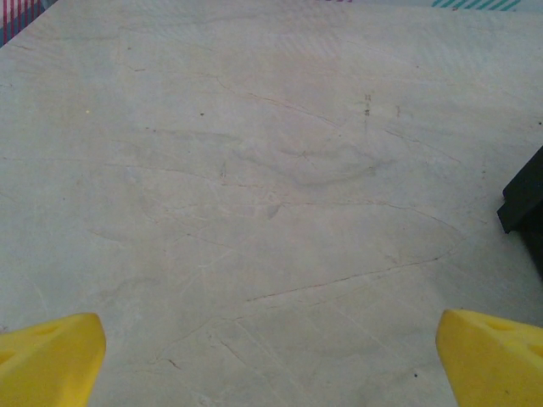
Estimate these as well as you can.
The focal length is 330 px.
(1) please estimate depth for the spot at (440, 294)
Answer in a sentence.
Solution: The distance between the lens and the spot at (440, 294) is 6.1 inches.
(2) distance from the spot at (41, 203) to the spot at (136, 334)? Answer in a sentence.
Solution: A straight line from the spot at (41, 203) to the spot at (136, 334) would be 4.0 inches long.
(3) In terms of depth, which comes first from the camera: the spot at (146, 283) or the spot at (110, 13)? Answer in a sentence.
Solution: From the camera's viewpoint, the closer of the spot at (146, 283) and the spot at (110, 13) is the spot at (146, 283).
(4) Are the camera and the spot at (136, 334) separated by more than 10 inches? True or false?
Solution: False
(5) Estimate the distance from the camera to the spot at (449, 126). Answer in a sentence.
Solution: The spot at (449, 126) appears at a camera distance of 9.1 inches.
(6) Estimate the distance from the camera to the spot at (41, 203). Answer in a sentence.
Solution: Along the camera's viewing axis, the spot at (41, 203) is 7.4 inches out.
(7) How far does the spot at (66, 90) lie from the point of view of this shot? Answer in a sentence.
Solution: The distance from the camera to the spot at (66, 90) is 10.0 inches.
